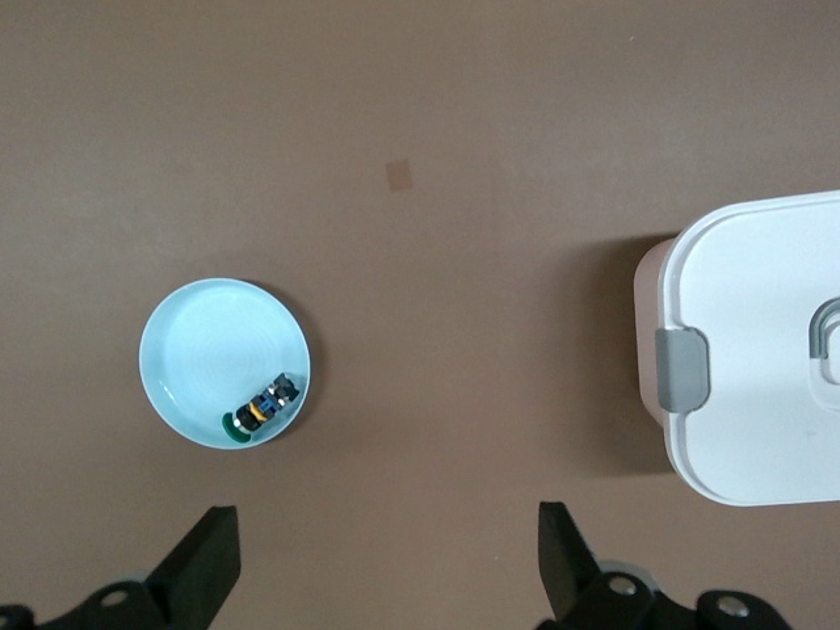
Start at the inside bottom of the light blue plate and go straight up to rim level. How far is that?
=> 0.015 meters
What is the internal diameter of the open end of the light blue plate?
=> 0.173 meters
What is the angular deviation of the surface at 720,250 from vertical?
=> 89°
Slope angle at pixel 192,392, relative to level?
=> 2°
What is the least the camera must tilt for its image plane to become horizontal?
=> 7°
